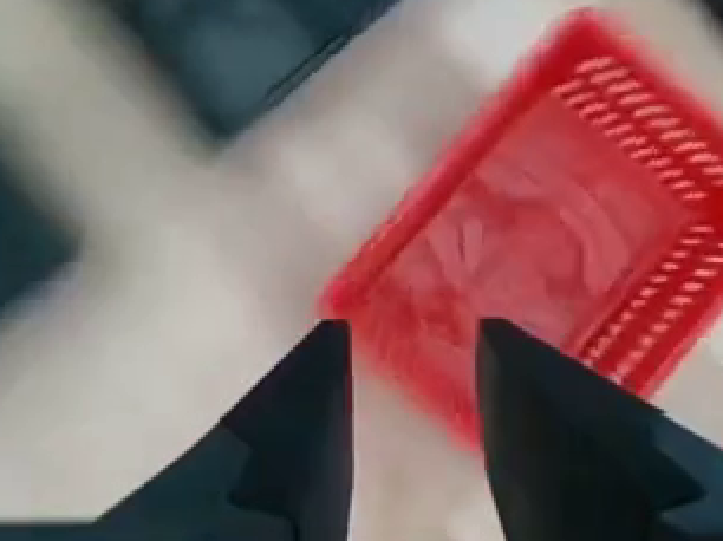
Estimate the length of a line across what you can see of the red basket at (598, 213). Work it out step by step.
Physical size ≈ 15.8 cm
Opposite edges: (429, 410), (694, 102)
Size in the image = √((694 - 429)² + (410 - 102)²) = 406 px
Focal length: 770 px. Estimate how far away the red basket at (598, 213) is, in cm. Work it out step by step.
Depth = focal length · physical size / size in the image = 770 · 15.8 / 406 = 30.0 cm
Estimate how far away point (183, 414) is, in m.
0.336
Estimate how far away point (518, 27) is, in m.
0.347
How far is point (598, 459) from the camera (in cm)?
6.8
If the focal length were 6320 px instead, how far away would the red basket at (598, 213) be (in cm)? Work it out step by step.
Depth = focal length · physical size / size in the image = 6320 · 15.8 / 406 = 246.0 cm
